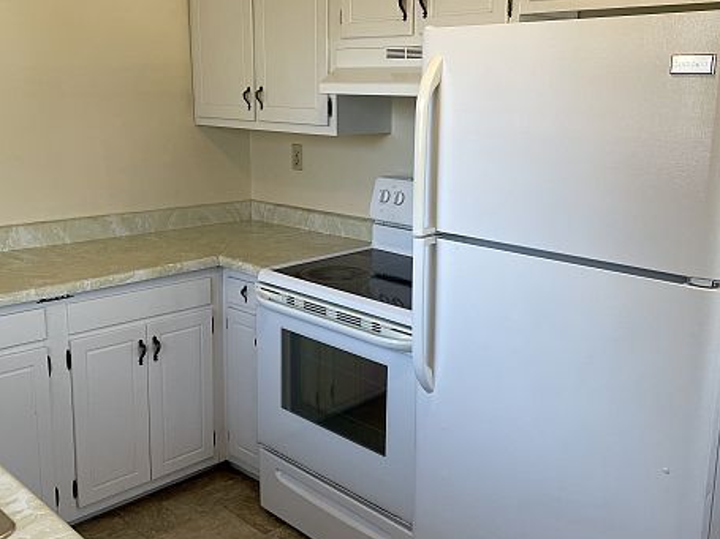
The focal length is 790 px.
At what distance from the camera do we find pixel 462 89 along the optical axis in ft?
6.09

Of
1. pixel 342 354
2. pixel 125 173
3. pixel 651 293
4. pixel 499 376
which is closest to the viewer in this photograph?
pixel 651 293

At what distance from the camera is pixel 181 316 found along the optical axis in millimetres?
3006

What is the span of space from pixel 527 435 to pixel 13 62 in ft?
7.81

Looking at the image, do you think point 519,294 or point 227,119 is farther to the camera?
point 227,119

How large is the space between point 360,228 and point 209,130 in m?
0.89

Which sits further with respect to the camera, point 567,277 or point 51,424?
point 51,424

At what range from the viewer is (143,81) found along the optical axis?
341cm

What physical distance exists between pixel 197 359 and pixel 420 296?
137cm

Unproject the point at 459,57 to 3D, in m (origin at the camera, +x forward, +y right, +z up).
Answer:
(1.85, 0.23, 0.50)

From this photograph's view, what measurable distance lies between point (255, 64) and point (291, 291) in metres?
1.10

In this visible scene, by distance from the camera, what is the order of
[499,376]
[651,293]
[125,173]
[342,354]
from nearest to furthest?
[651,293]
[499,376]
[342,354]
[125,173]

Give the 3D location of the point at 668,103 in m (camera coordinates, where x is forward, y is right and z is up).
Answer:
(1.52, 0.59, 0.32)

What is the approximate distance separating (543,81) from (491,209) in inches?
12.4

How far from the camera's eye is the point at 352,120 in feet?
9.95

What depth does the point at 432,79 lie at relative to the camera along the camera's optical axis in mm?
1880

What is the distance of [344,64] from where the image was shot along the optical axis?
2875 millimetres

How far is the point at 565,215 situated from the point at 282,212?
2.21 m

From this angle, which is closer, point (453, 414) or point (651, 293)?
point (651, 293)

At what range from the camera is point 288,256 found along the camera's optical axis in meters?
3.07

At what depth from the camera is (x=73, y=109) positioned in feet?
10.6

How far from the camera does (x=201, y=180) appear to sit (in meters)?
3.70

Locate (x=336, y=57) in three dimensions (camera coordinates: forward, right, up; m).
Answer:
(2.91, -0.09, 0.78)
